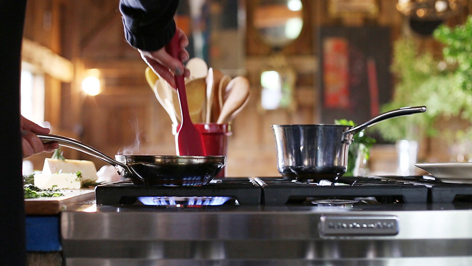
pixel (283, 158) depth estimate: 1.3 m.
closest between the utensil holder seen at (213, 140) and the burner grate seen at (343, 190): The burner grate.
sensor-to-pixel (321, 154) distance: 1.3 m.
d(the utensil holder seen at (213, 140), the burner grate seen at (343, 190)): 0.5 m.
camera distance the wedge of cheese seen at (71, 168) minus pixel (11, 194): 0.4 m.
the red silicone spatula seen at (186, 128) z distance from camera: 1.4 m.
